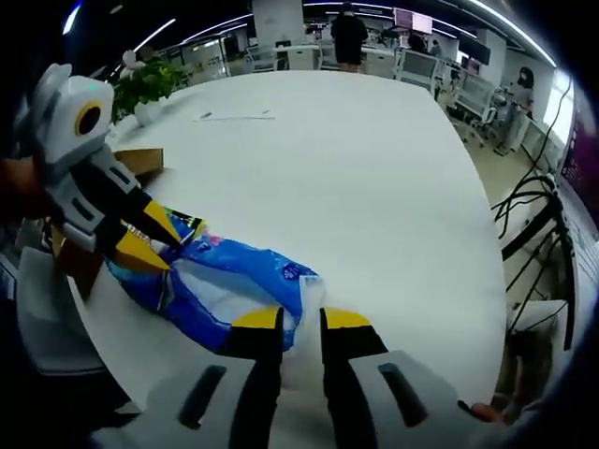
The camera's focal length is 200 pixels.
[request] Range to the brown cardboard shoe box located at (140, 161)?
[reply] 10.3 inches.
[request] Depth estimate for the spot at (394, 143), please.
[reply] 12.3 inches.
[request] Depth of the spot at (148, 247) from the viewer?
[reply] 4.5 inches.
